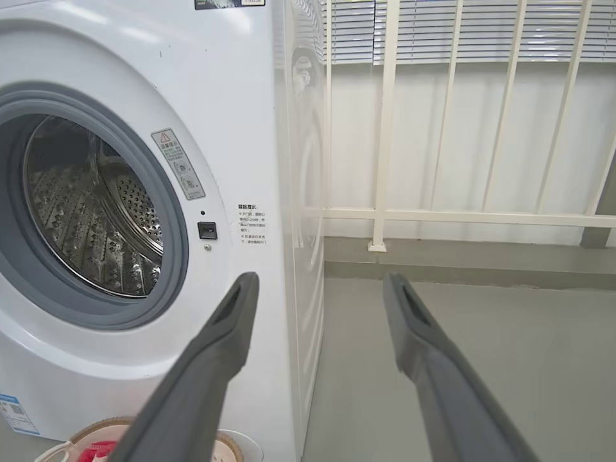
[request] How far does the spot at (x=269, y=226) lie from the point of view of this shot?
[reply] 13.9 in
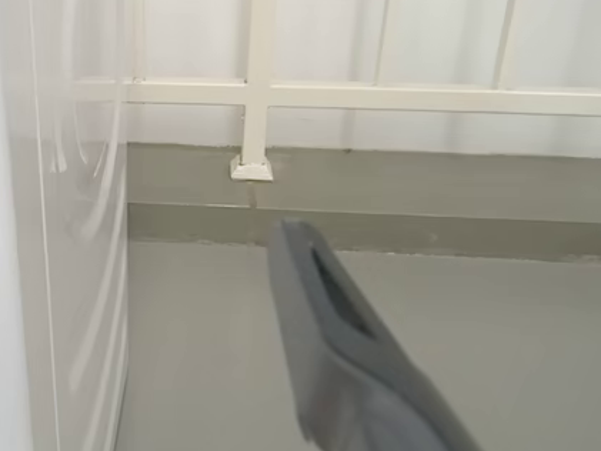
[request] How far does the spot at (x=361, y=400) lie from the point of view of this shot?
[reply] 3.2 in
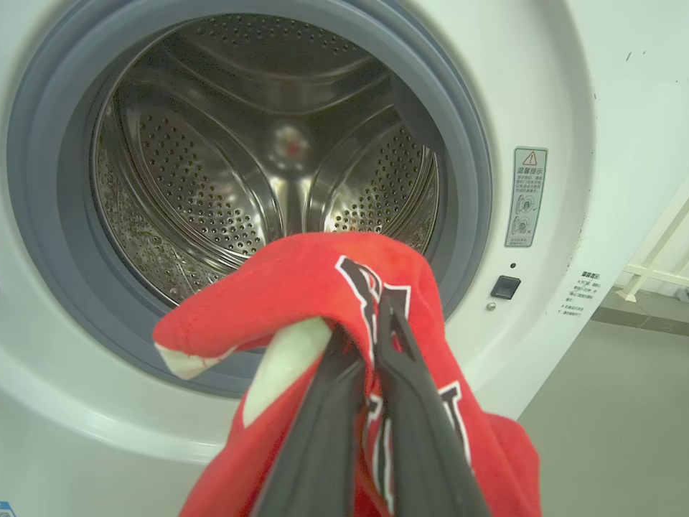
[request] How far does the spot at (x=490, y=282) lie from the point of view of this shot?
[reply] 11.4 in
